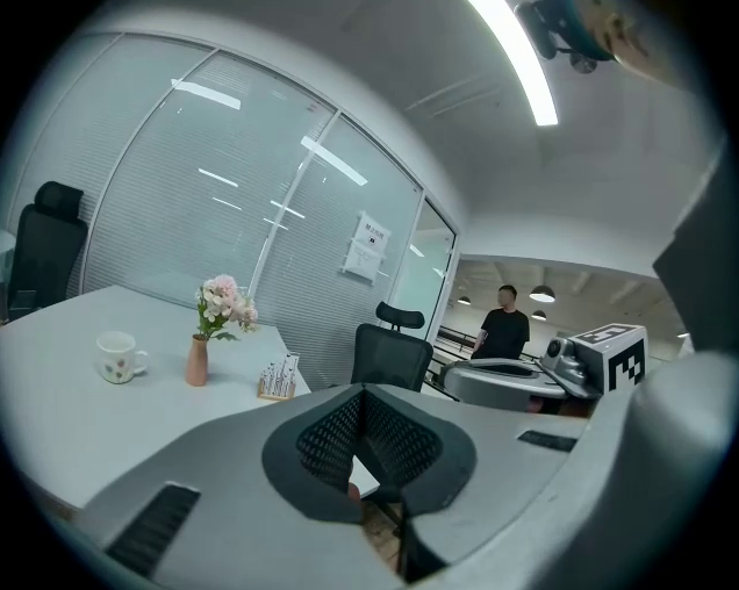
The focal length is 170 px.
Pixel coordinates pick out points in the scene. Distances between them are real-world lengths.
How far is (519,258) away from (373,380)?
2.18 meters

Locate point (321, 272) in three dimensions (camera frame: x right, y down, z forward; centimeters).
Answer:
(-33.4, -15.7, 118.6)

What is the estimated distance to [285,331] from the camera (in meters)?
1.09

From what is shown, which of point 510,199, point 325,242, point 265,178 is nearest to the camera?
point 265,178

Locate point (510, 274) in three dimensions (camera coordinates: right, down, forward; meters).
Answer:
(3.645, -0.523, 3.802)

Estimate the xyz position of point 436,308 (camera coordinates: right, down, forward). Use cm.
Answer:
(86.6, 17.4, 218.7)

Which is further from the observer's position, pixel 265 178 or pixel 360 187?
pixel 360 187

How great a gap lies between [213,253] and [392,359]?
1.21 meters

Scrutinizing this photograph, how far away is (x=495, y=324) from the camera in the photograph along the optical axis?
173.4 centimetres

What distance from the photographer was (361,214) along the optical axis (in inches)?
50.76

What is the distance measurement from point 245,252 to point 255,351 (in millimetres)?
579

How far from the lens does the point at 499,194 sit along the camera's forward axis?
212.4 centimetres

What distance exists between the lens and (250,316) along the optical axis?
387 millimetres

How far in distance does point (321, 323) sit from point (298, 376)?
67.7cm

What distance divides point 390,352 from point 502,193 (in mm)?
2909

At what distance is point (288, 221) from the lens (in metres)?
0.99

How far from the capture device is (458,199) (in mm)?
2118

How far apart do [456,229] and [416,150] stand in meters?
1.12

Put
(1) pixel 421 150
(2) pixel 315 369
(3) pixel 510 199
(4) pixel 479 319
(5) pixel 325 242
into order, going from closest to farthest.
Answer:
(5) pixel 325 242
(2) pixel 315 369
(1) pixel 421 150
(3) pixel 510 199
(4) pixel 479 319

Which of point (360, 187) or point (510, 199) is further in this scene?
point (510, 199)

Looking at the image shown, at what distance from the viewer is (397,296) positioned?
1.73 m

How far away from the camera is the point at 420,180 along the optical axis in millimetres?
1569

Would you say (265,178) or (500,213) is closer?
(265,178)
